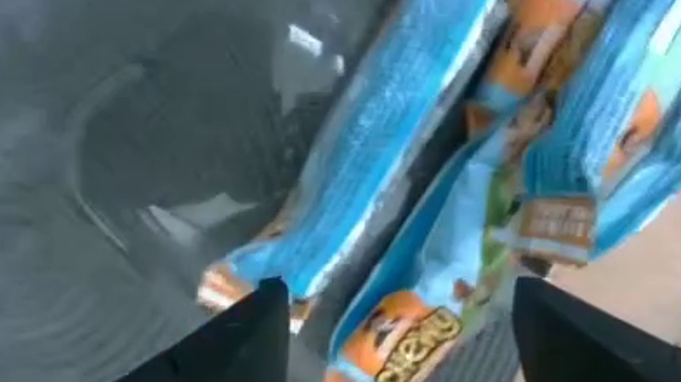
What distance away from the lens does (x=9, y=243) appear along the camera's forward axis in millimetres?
171

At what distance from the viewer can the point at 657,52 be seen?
0.152 m

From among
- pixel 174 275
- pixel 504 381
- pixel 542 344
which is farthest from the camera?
pixel 504 381

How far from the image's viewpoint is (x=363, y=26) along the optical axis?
176 millimetres

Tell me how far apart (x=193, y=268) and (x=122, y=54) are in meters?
0.068

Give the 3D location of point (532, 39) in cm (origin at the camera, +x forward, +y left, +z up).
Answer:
(16.8, -5.7, 4.5)

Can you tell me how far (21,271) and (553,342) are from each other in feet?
0.515

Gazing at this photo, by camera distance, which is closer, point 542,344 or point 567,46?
point 542,344

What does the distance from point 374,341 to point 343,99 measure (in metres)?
0.073

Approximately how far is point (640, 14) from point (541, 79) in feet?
0.100

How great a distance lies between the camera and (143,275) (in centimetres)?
18.2

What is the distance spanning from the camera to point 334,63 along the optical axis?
177mm

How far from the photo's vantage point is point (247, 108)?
0.175 meters

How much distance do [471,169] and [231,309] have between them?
0.314 feet

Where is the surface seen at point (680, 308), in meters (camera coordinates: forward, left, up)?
(0.232, -0.145, -0.050)

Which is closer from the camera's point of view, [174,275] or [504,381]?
[174,275]

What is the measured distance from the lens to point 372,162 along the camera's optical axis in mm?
161

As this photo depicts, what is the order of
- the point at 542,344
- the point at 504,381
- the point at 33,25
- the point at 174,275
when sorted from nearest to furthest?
the point at 542,344
the point at 33,25
the point at 174,275
the point at 504,381

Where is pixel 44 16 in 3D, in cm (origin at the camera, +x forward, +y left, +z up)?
(15.9, 8.1, 4.8)

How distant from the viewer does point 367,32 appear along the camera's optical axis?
0.579ft

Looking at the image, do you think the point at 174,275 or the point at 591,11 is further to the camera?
the point at 174,275

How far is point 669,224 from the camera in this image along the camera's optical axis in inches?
8.61

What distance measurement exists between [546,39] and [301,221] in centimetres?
8.9
